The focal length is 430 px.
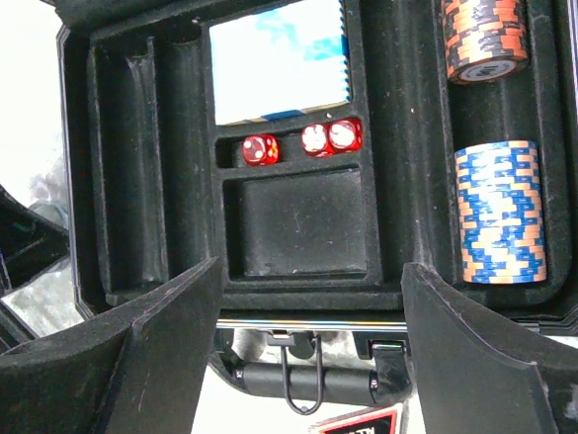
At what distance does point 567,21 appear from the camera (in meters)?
0.177

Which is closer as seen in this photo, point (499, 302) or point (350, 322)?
point (499, 302)

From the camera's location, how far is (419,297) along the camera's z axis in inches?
4.66

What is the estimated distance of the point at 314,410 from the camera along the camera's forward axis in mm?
261

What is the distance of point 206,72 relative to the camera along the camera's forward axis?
0.287 meters

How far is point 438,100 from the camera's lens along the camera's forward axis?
0.228 meters

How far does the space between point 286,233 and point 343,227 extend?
4.0 cm

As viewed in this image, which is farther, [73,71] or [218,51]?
[73,71]

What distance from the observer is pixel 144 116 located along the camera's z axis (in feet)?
1.081

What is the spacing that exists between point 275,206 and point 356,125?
78 millimetres

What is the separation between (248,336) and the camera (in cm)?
31.1

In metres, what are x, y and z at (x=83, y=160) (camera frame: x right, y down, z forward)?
(-0.145, -0.040, 0.318)

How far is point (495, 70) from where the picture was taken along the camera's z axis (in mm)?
210

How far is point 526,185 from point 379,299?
92 mm

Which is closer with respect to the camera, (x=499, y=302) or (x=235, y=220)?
(x=499, y=302)

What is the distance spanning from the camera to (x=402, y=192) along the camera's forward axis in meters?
0.248

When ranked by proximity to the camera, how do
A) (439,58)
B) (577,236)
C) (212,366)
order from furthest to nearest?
(212,366) > (439,58) > (577,236)

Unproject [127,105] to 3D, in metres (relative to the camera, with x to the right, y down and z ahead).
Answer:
(-0.120, -0.084, 0.333)

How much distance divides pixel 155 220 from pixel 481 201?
23.0 cm

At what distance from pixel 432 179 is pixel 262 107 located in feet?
0.366

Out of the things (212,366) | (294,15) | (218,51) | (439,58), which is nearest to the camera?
(439,58)

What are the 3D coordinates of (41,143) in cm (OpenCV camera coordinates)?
(-22.0, -6.5, 40.1)

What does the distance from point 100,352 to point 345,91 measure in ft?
0.670
